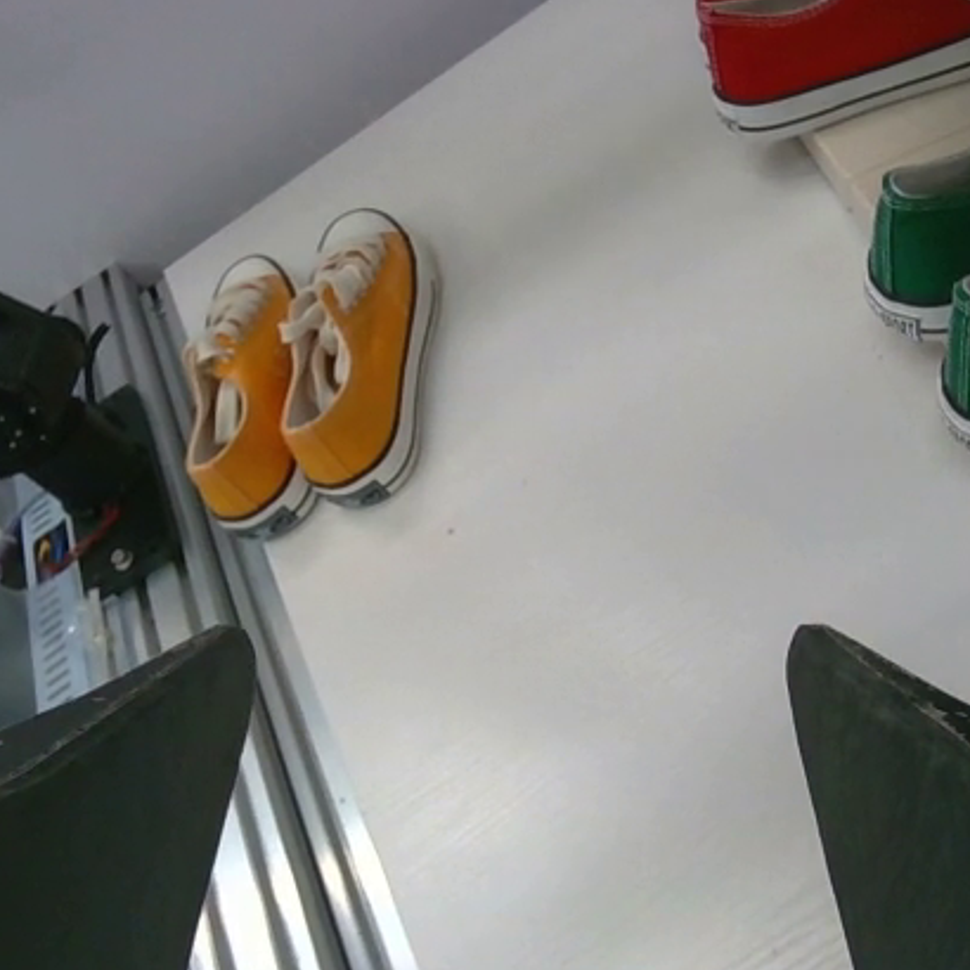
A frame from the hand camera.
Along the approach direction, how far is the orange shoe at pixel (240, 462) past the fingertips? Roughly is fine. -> 29 centimetres
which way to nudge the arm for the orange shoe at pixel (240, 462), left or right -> Left
